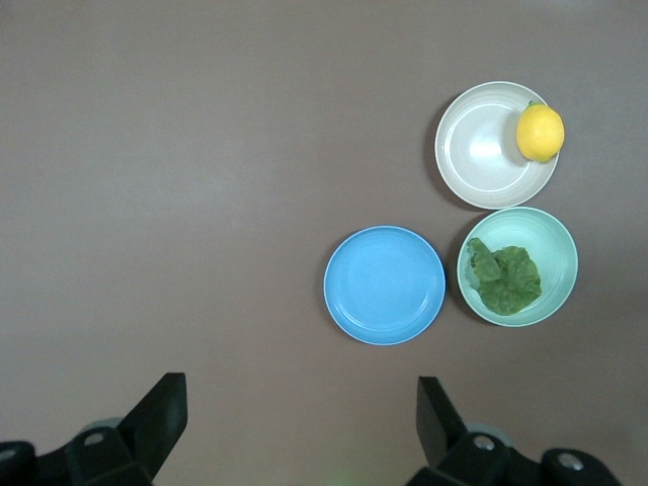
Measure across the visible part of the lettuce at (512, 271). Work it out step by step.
Physical size ≈ 10.2 cm
Opposite edges: (477, 279), (536, 266)
Size in the image = √((536 − 477)² + (279 − 266)²) = 60 px
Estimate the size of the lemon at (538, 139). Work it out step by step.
Physical size ≈ 8.0 cm
Opposite edges: (533, 160), (547, 105)
Size in the image = √((547 − 533)² + (160 − 105)²) = 57 px
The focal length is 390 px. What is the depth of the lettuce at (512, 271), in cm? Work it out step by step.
Depth = focal length × physical size / size in the image = 390 × 10.2 / 60 = 66.3 cm
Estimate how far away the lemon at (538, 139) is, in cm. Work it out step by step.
Depth = focal length × physical size / size in the image = 390 × 8.0 / 57 = 54.7 cm
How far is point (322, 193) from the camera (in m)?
0.65
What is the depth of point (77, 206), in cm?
64.6
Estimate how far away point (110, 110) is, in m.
0.63
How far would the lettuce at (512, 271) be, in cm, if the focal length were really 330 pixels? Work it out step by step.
Depth = focal length × physical size / size in the image = 330 × 10.2 / 60 = 56.1 cm
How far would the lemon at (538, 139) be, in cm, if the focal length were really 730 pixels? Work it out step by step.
Depth = focal length × physical size / size in the image = 730 × 8.0 / 57 = 102.5 cm
